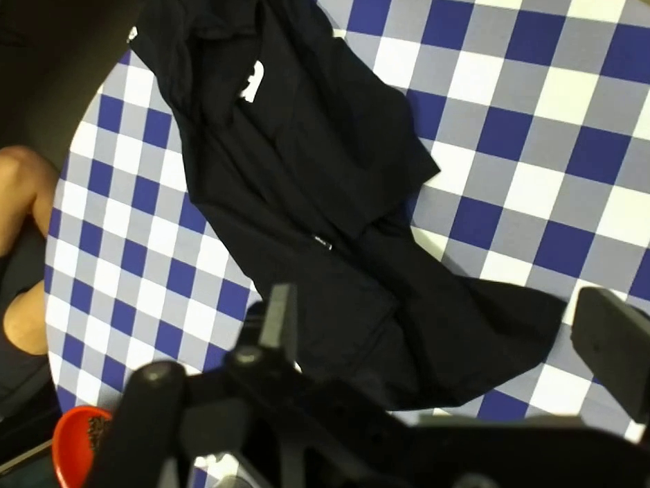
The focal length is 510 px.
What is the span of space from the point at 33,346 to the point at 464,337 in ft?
3.165

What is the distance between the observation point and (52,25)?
5.504 ft

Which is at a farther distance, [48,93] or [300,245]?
[48,93]

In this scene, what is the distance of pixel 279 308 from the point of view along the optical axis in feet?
0.453

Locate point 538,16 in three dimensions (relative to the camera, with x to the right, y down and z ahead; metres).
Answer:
(0.186, -0.198, 0.439)

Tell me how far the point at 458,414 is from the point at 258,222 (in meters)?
0.294

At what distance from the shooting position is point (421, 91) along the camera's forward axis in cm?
49.1

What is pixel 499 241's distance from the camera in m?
0.475

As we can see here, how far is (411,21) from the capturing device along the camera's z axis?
487 mm

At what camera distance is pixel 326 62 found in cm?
52.2

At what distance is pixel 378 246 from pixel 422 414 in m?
0.181

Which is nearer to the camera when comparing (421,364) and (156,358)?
(421,364)

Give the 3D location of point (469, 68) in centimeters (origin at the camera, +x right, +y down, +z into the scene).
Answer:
(13.4, -16.2, 46.9)

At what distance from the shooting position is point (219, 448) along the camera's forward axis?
11.4 centimetres

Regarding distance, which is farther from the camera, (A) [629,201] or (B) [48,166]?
(B) [48,166]

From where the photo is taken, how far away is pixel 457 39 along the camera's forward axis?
47.0cm

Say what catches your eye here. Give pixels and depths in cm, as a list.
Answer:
- white label (253, 81): 56.2 cm

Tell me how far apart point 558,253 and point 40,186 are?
3.648 feet
